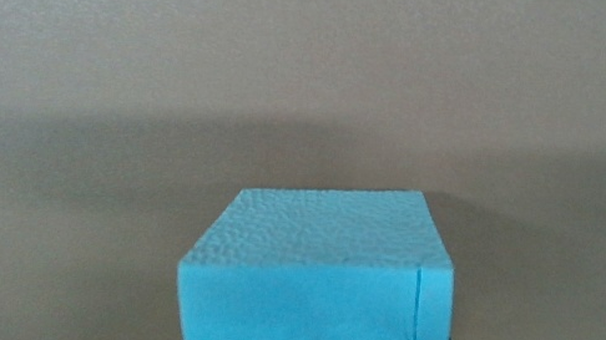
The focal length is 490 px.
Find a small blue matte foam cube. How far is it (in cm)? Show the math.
Location: (324, 284)
Edges: (178, 283), (451, 286)
Span in the image = sqrt((451 - 178)^2 + (286 - 283)^2) = 273 px
True span: about 5.9 cm
Depth = focal length * true span / span in the image = 490 * 5.9 / 273 = 10.6 cm
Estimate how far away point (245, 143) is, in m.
0.17
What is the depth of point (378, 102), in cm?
16.2
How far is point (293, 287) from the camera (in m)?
0.10
